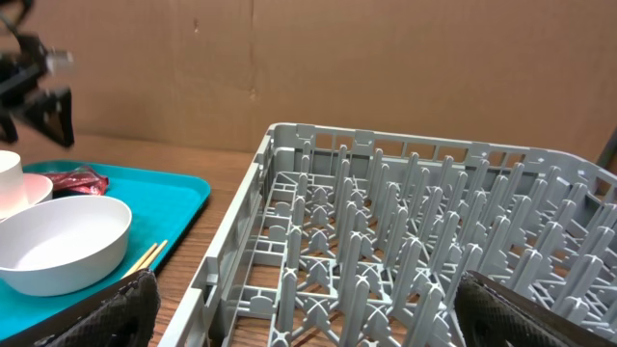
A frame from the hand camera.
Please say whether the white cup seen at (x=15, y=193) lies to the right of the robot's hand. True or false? False
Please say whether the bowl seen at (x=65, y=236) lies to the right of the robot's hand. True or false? False
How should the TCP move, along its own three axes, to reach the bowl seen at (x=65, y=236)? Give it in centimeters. 27.0cm to the left / 13.8cm down / 21.1cm forward
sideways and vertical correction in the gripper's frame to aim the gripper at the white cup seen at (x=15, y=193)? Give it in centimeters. 31.7cm to the left / 9.0cm down
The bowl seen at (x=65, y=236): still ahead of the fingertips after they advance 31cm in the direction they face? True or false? False
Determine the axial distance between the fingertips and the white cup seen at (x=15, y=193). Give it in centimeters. Approx. 22.3cm
